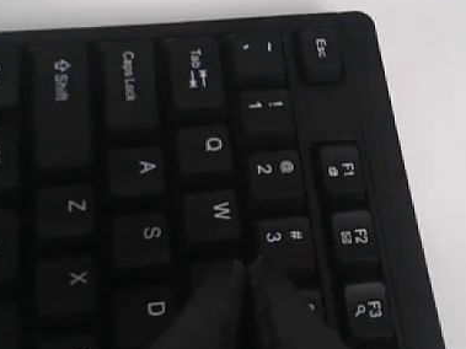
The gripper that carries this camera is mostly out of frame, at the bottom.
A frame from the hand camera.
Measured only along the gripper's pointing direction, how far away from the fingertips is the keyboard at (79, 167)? 5.1 centimetres
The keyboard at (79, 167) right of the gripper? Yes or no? no
